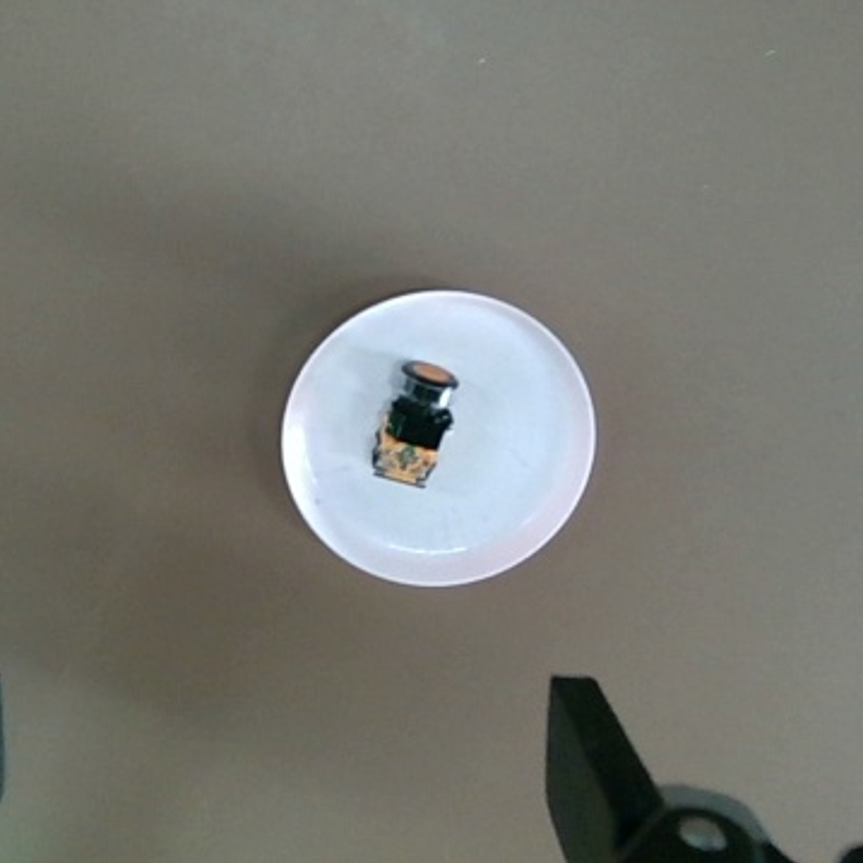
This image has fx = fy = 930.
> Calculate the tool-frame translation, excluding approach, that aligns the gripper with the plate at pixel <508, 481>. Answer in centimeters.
Right by 11.6 cm; down by 6.3 cm
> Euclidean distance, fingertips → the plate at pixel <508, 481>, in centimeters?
Roughly 42.7 cm
